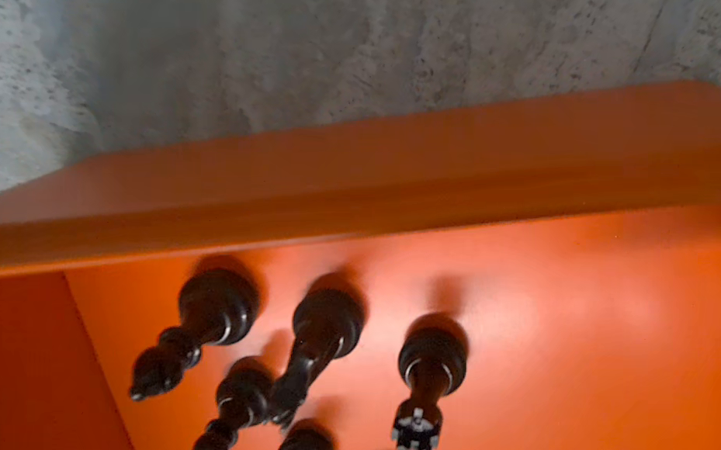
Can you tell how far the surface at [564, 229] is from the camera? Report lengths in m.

0.119 meters

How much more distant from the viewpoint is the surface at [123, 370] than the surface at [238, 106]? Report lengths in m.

0.037 meters

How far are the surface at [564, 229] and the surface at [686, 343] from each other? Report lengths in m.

0.043 meters

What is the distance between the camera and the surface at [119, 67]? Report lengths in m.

0.140 meters

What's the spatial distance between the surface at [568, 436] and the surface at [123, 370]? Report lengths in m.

0.128 meters

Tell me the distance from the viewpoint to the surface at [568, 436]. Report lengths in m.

0.140 meters

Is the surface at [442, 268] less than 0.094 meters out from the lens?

No

